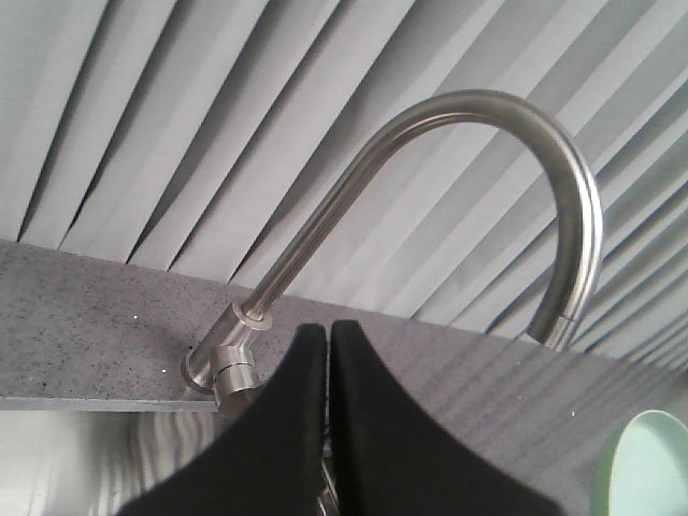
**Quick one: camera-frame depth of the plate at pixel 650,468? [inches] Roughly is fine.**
17 inches

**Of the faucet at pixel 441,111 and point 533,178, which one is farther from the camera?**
point 533,178

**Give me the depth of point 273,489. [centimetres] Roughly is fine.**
6 centimetres

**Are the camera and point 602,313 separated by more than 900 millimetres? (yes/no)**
yes

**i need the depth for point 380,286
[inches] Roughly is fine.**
32 inches

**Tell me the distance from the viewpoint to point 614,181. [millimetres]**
821 millimetres

